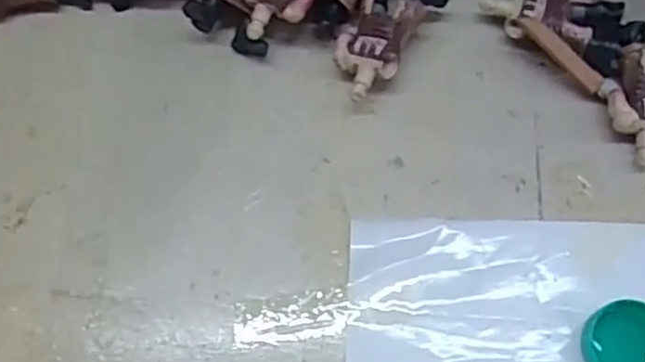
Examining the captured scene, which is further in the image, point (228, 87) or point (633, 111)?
point (228, 87)

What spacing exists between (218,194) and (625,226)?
17.0cm

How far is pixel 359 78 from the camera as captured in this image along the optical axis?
29.0cm

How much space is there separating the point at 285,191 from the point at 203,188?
0.114ft

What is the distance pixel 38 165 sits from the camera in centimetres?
30.1

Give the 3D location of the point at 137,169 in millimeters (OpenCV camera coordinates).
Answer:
(-79, -5, 299)

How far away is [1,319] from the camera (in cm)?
28.0

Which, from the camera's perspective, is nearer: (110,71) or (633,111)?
(633,111)

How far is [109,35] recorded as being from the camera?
0.320 metres

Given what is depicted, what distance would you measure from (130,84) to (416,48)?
0.423 feet

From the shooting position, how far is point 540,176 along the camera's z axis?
287 mm

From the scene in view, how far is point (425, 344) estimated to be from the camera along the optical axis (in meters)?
0.266

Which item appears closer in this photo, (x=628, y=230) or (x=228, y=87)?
(x=628, y=230)

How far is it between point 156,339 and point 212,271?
1.34 inches

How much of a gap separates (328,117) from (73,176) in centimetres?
11.2

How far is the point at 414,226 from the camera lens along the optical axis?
0.281m

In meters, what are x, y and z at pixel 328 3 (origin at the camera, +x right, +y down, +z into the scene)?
(0.003, -0.077, 0.301)

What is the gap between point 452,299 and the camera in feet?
0.888

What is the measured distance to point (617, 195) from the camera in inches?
11.05

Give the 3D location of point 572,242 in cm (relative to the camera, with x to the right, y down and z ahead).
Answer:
(10.2, 2.5, 27.5)
